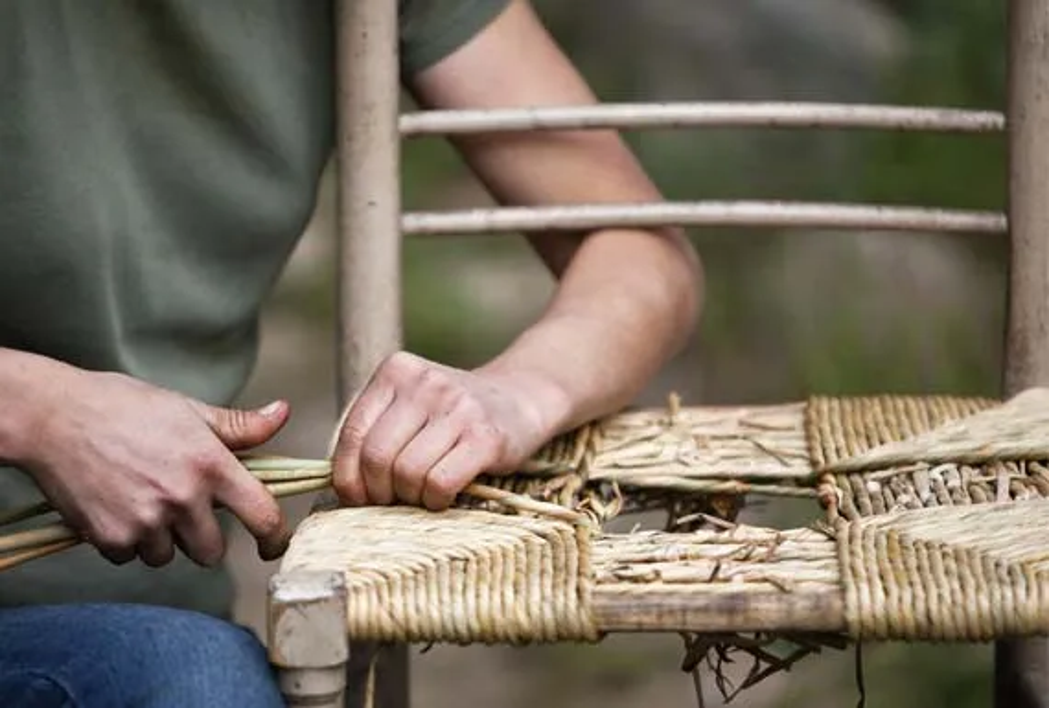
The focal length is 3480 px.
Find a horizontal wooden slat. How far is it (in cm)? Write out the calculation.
Location: (703, 118)
Endpoints: (400, 124), (1002, 118)
Apparent size = sqrt((1002 - 400)**2 + (124 - 118)**2) = 602 px
Physical size ~ 35.0 cm
Distance from the camera = focal length * physical size / apparent size = 3480 * 35.0 / 602 = 202.3 cm
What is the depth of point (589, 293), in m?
1.974
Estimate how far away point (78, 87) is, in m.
1.895
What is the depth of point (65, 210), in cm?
189.0
